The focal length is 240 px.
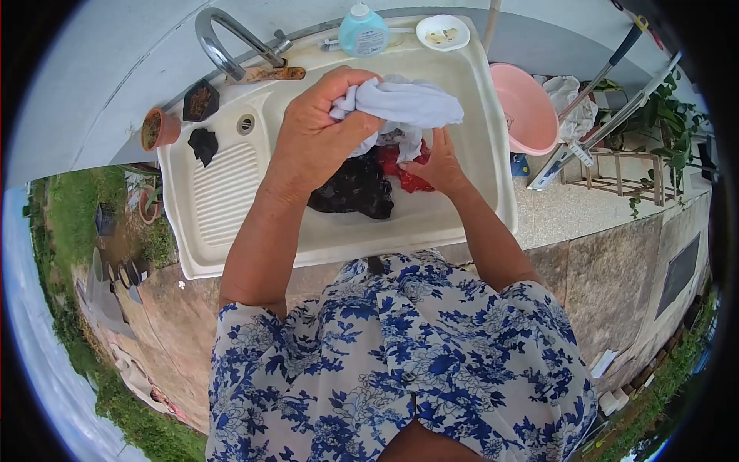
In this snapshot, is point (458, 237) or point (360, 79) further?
point (458, 237)

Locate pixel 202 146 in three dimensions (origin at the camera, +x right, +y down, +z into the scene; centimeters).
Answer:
(-53.3, -29.7, 60.5)

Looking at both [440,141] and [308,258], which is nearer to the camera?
[440,141]

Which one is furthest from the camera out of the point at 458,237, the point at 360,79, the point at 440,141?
the point at 458,237

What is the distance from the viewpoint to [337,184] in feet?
2.01

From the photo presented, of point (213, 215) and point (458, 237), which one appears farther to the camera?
point (213, 215)

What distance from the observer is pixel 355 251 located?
23.15 inches

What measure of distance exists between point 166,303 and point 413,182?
282.5 centimetres

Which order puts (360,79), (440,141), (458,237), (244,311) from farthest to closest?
1. (458,237)
2. (440,141)
3. (244,311)
4. (360,79)

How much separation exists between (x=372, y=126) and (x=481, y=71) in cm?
48.4

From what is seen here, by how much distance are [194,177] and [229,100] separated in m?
0.30

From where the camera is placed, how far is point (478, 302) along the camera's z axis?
277mm

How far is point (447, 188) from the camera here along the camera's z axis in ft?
1.25

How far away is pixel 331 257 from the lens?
591 mm

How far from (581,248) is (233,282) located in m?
2.12

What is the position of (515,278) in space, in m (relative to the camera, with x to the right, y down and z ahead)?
(0.241, 0.067, 0.321)

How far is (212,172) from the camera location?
63.1 cm

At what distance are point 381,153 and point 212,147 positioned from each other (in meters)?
0.53

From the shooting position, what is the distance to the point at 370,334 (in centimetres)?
23.4

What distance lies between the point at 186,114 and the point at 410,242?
708mm

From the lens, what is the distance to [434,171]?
390 millimetres

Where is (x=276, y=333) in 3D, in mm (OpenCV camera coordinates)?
(-100, 111, 243)

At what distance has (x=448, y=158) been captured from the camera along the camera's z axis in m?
0.38
